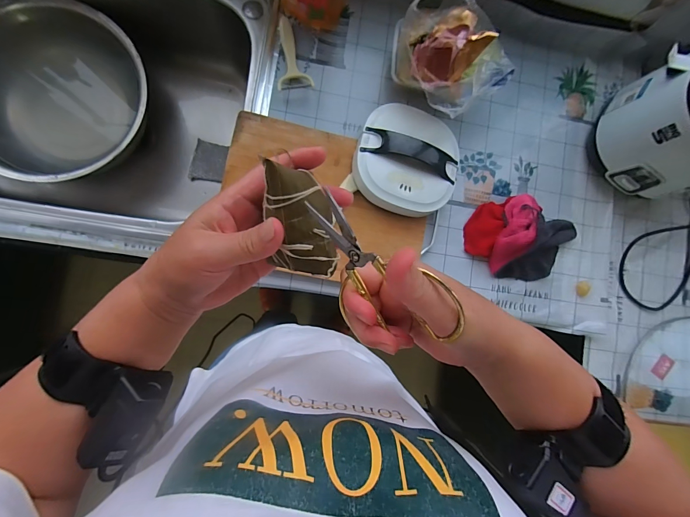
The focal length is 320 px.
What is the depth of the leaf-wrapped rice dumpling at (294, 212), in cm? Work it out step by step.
Edges: (264, 159), (331, 275)
Actual size ≈ 9.4 cm
Size in pixels = √((331 − 264)² + (275 − 159)²) = 134 px
Depth = focal length × actual size ÷ size in pixels = 320 × 9.4 ÷ 134 = 22.4 cm
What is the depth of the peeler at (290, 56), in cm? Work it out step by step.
Edges: (284, 15), (283, 90)
Actual size ≈ 12.6 cm
Size in pixels = √((284 − 283)² + (90 − 15)²) = 75 px
Depth = focal length × actual size ÷ size in pixels = 320 × 12.6 ÷ 75 = 53.8 cm
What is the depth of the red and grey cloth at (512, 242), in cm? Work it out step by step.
Edges: (472, 213), (551, 270)
Actual size ≈ 16.7 cm
Size in pixels = √((551 − 472)² + (270 − 213)²) = 97 px
Depth = focal length × actual size ÷ size in pixels = 320 × 16.7 ÷ 97 = 55.1 cm
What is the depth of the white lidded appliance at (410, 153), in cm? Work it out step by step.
Edges: (423, 111), (389, 211)
Actual size ≈ 17.7 cm
Size in pixels = √((423 − 389)² + (211 − 111)²) = 106 px
Depth = focal length × actual size ÷ size in pixels = 320 × 17.7 ÷ 106 = 53.4 cm
